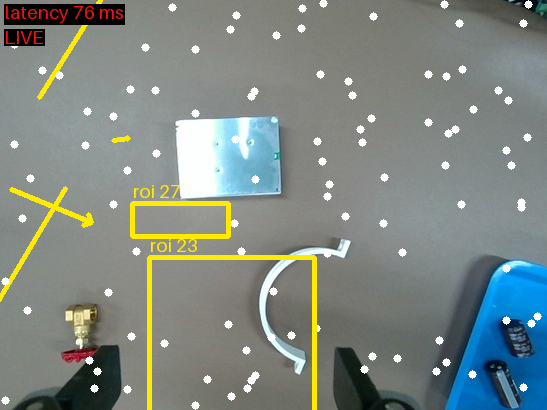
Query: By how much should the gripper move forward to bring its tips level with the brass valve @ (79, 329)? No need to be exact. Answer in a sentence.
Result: Moving straight along its axis, the tool tip reaches the level of the brass valve @ (79, 329) after 32 cm.
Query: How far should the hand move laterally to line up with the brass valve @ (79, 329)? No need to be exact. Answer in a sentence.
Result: The horizontal offset in the image from the tool tip to the brass valve @ (79, 329) is 22 cm left.
